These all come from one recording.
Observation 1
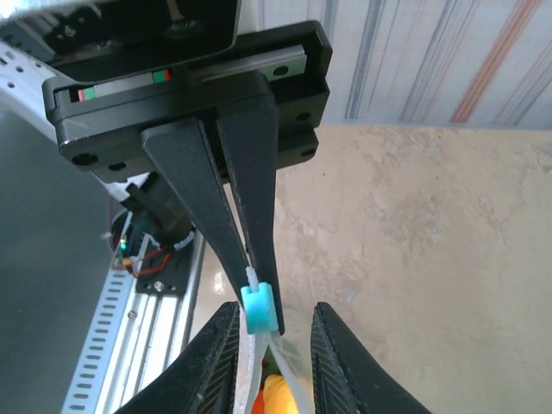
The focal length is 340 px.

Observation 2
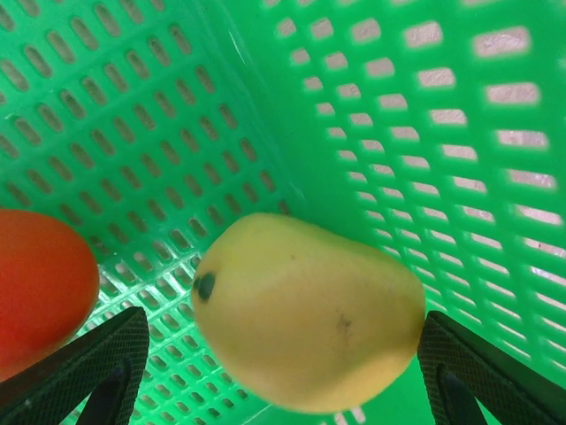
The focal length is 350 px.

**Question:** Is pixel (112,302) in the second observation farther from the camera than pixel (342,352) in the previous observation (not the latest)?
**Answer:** yes

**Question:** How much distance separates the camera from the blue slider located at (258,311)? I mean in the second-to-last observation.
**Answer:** 10.5 cm

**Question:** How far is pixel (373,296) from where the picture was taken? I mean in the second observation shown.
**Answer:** 9.0 cm

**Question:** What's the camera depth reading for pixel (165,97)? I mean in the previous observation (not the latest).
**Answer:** 11.0 cm

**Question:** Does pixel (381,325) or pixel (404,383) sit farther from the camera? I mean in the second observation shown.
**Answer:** pixel (404,383)

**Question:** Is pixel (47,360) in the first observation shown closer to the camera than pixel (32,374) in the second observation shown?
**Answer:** no

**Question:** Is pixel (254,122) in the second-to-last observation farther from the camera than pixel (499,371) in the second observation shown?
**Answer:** yes

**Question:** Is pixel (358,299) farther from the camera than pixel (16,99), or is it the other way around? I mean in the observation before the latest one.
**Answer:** pixel (358,299)

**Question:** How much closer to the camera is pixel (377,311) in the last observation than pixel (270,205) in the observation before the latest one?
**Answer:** 2.6 cm

